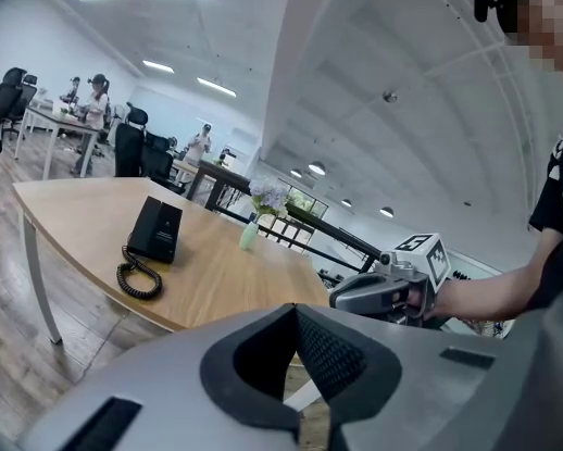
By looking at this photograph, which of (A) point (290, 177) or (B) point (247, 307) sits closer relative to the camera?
(B) point (247, 307)

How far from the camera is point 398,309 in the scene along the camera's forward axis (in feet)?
0.61

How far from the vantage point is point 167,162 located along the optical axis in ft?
4.74

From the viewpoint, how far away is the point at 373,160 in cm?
406.3

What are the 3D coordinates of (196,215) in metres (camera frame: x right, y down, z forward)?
(-0.432, -0.049, 0.790)

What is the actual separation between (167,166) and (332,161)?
15.905ft

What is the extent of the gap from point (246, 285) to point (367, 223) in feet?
22.22

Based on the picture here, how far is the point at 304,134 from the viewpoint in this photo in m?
4.51

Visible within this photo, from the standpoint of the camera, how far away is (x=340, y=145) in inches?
166.47

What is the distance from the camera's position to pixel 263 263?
0.68 metres

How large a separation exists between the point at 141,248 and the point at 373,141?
4638 millimetres

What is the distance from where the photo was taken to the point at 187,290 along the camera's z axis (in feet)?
1.11

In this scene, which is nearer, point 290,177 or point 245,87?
point 245,87

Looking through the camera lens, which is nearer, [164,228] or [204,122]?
[164,228]

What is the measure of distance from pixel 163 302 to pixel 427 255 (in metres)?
0.45

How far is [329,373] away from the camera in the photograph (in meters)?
0.06

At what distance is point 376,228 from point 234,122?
6457mm

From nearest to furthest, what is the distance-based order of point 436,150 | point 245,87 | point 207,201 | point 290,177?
point 207,201, point 436,150, point 245,87, point 290,177

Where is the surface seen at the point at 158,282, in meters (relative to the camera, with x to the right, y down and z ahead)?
(-0.263, 0.119, 0.298)

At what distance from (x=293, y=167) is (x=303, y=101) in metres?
2.81

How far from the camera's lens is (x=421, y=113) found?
6.845 feet

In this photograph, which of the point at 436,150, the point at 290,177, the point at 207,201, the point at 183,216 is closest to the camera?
the point at 183,216

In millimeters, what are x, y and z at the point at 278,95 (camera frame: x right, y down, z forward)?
(-66, -1787, 1909)
